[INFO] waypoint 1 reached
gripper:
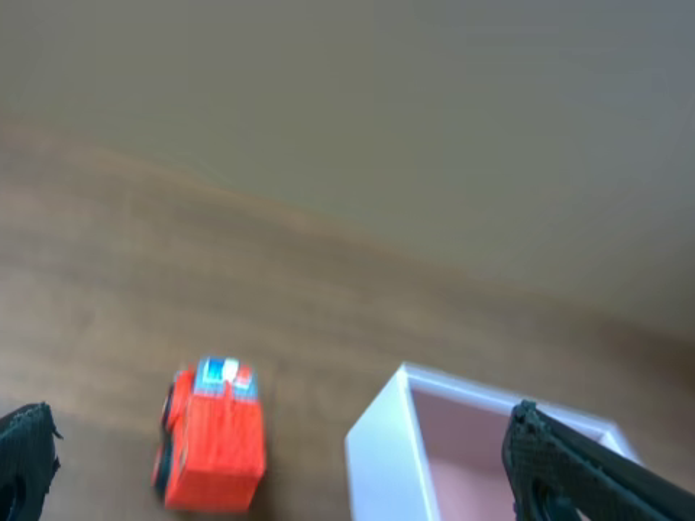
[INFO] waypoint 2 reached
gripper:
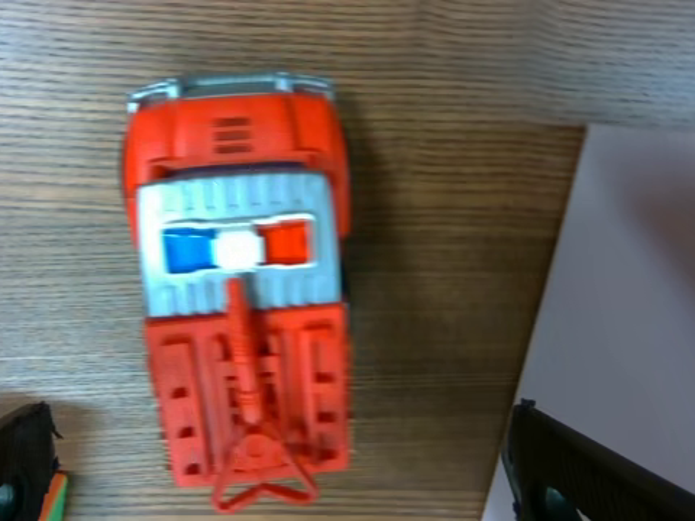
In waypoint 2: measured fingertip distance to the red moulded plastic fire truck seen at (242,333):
2 cm.
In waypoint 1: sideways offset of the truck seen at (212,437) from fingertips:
4 cm left.
